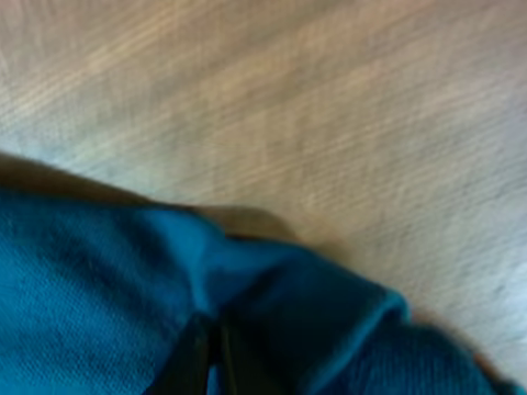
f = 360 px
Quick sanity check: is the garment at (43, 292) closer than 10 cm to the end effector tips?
yes
